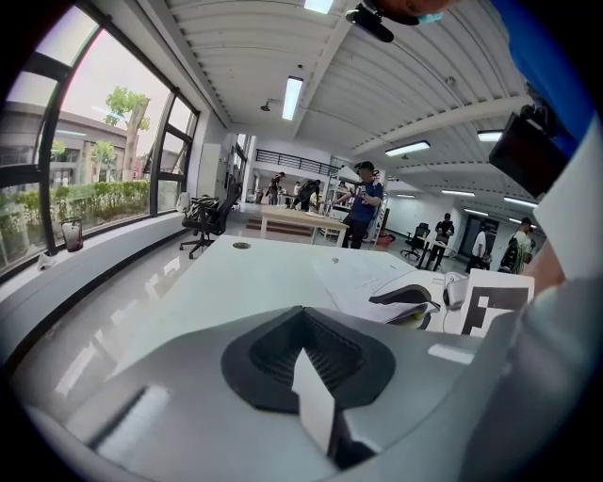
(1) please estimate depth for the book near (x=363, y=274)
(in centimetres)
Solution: 39.1
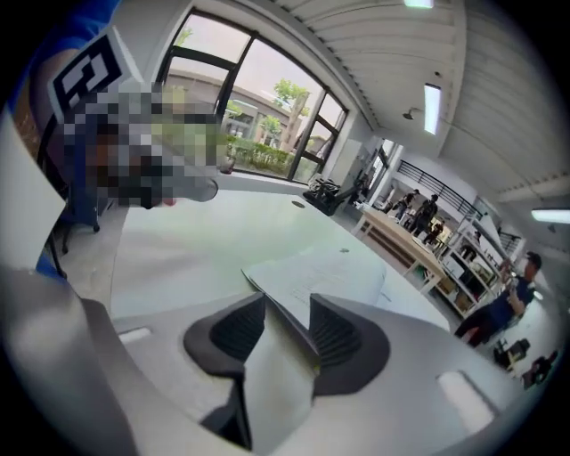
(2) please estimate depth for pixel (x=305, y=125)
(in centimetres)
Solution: 231.6
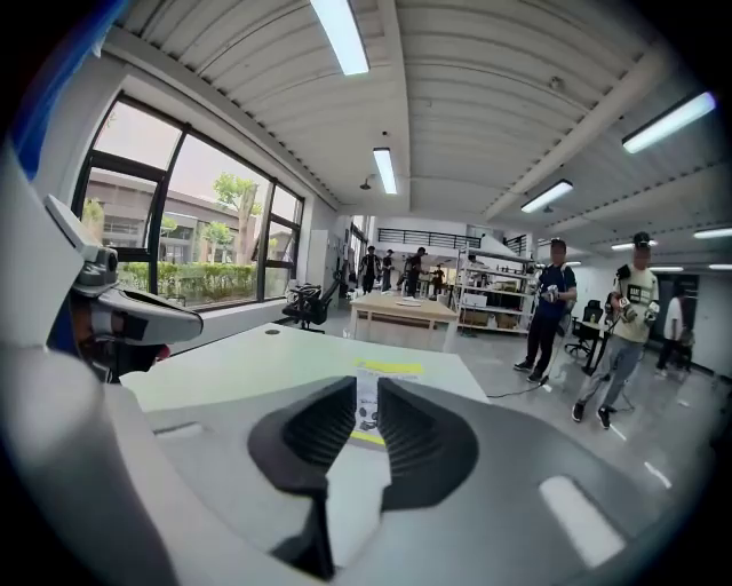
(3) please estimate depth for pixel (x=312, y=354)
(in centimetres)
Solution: 50.7
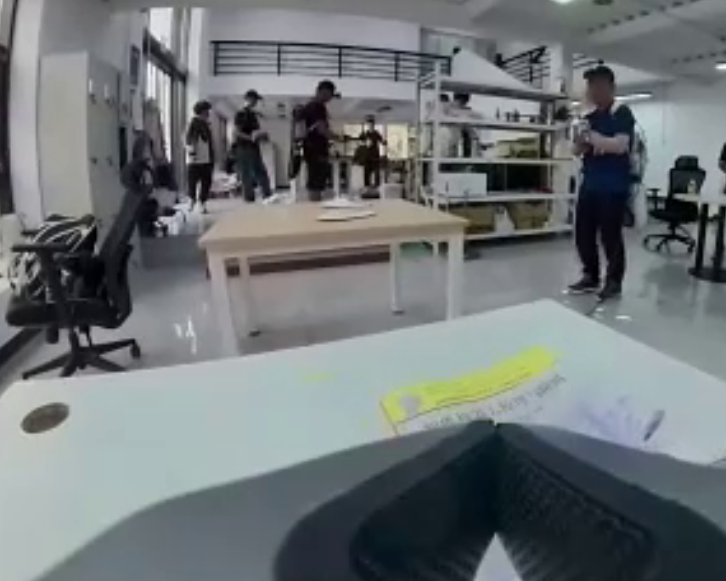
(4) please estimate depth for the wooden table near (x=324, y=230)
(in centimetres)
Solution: 143.0
